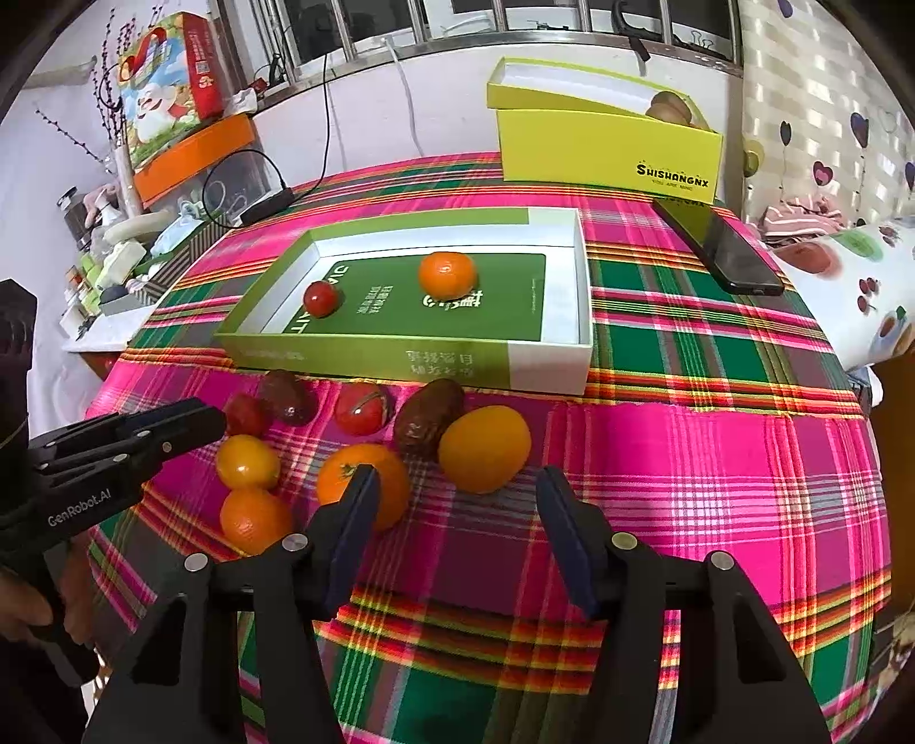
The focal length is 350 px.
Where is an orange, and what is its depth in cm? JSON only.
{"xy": [484, 448], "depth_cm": 13.5}
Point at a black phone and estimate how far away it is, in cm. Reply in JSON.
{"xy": [735, 264], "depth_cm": 21.1}
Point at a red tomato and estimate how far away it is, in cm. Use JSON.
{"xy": [322, 298], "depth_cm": 23.6}
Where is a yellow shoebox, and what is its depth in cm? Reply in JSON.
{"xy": [570, 122], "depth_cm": 29.7}
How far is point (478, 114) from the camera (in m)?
0.48
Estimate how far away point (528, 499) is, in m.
0.14
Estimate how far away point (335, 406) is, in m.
0.17
